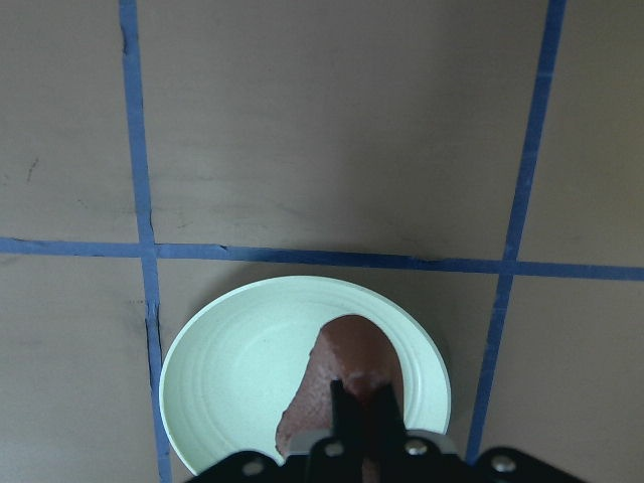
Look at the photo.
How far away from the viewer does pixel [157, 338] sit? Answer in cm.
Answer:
33.0 centimeters
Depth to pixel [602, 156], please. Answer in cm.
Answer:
28.4 centimeters
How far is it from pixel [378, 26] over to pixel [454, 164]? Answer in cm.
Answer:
9.2 centimeters
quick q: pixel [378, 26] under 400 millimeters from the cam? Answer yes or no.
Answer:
Yes
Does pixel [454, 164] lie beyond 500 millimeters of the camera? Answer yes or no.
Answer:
No
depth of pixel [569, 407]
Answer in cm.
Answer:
34.3 centimeters
